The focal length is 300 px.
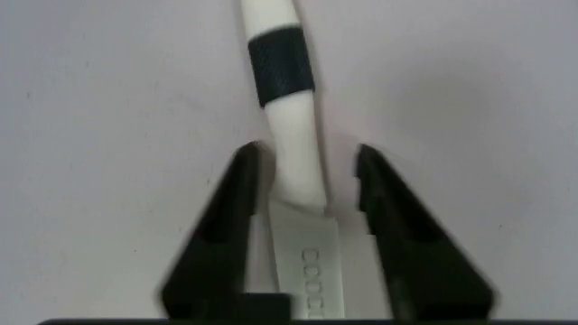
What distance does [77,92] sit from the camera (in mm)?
119

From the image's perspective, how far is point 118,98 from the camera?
4.69 inches

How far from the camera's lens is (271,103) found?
0.111 m

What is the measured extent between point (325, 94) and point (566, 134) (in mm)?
97

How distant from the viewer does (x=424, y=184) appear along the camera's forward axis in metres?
0.123

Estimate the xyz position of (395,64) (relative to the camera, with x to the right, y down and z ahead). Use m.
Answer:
(0.043, -0.039, 0.116)

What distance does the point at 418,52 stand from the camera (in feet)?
0.376

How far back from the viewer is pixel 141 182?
12.5 cm

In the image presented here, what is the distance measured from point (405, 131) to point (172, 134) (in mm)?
95

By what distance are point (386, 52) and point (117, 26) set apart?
10.5 cm

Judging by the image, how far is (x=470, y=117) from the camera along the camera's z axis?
117 millimetres

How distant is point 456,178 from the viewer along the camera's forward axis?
12.2 centimetres

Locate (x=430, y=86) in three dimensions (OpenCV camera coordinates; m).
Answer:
(0.057, -0.030, 0.116)

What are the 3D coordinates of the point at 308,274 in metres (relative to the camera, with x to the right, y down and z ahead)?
(0.009, 0.048, 0.127)

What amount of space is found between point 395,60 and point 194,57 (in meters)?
0.079

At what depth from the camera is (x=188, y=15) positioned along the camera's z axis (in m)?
0.114

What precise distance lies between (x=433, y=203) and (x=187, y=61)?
0.116m

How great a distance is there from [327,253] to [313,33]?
89mm
